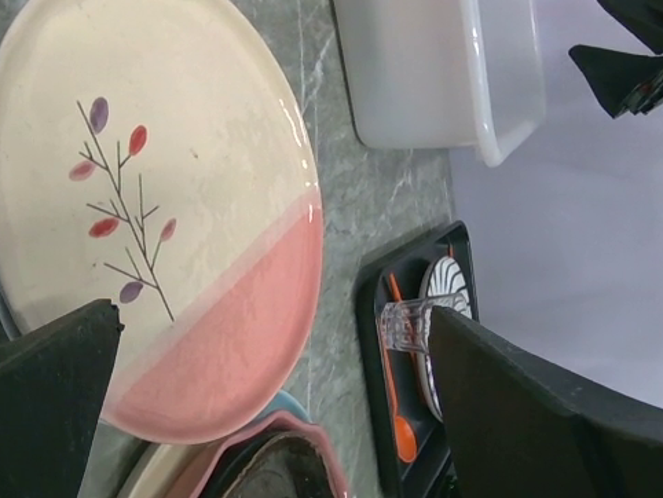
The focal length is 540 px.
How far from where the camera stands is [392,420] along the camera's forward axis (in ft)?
1.624

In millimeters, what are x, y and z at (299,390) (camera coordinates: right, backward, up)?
(-24, -393, -103)

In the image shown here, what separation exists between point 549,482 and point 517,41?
0.742 metres

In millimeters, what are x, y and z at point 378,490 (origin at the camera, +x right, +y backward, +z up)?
(44, -503, -225)

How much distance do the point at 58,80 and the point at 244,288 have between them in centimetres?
12.7

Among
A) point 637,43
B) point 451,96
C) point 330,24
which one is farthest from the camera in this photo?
point 637,43

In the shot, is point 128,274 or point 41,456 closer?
point 41,456

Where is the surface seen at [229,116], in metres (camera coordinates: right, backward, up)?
(-0.052, -0.267, 0.067)

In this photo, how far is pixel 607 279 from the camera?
77.9cm

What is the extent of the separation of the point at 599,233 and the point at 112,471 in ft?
2.350

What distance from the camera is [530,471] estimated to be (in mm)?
87

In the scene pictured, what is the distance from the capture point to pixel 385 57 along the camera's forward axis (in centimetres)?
46.1

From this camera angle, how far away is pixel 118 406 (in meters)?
0.193

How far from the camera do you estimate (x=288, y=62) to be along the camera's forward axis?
16.11 inches

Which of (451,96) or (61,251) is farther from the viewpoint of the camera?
(451,96)

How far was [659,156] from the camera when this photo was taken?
0.716m

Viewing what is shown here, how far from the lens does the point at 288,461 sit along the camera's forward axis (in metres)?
0.305

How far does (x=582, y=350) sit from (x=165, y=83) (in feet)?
2.522

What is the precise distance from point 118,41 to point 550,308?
2.487ft

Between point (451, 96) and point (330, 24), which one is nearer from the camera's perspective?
point (451, 96)

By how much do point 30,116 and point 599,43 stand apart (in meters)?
0.736

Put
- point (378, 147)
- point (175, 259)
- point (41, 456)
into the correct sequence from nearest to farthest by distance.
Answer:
1. point (41, 456)
2. point (175, 259)
3. point (378, 147)

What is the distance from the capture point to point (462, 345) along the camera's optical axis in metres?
0.121
